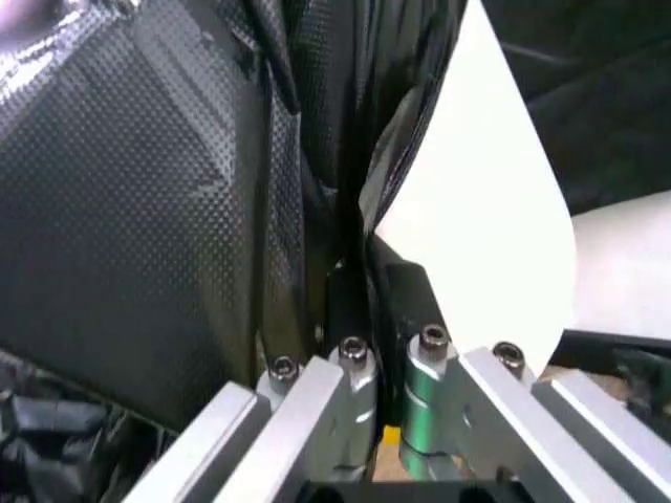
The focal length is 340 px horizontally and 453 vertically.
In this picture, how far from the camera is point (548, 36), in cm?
I'd estimate 34.3 centimeters.

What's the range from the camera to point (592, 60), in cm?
Maybe 32.9 centimeters.

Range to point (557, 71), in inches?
Approximately 13.8 inches.

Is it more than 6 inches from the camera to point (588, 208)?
Yes

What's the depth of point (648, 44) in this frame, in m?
The camera is 0.301 meters from point (648, 44).

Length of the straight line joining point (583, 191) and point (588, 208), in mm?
approx 21 millimeters

